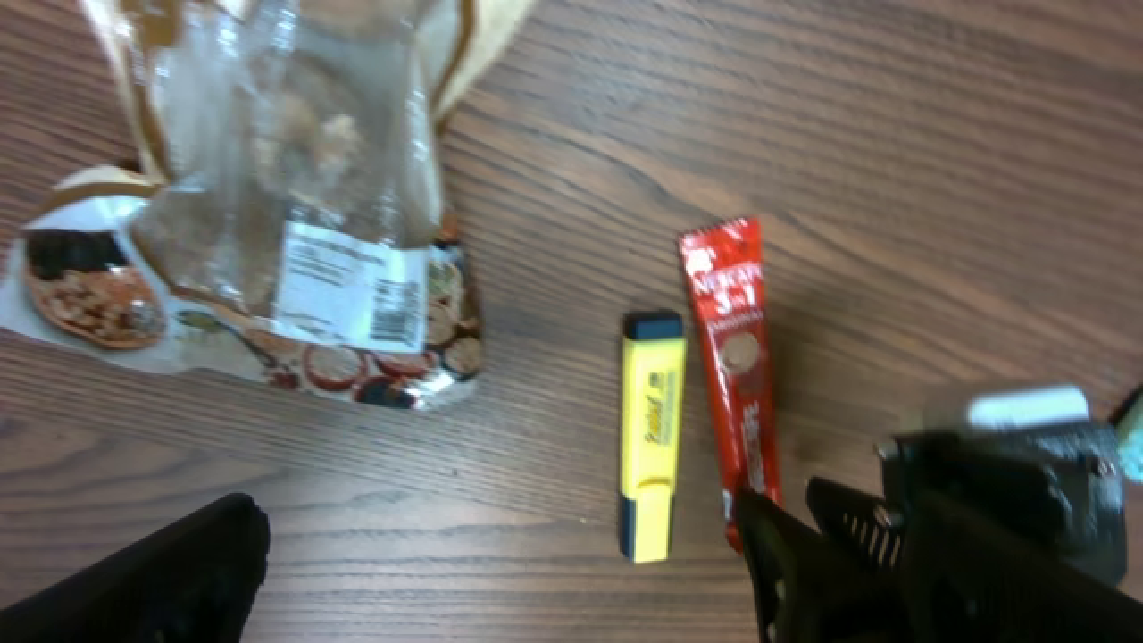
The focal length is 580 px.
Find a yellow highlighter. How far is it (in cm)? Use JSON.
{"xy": [652, 329], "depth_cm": 23.1}
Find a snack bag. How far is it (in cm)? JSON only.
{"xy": [259, 261], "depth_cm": 18.1}
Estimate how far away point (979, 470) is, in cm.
14.2
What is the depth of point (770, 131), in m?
0.225
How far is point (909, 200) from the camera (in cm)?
24.5
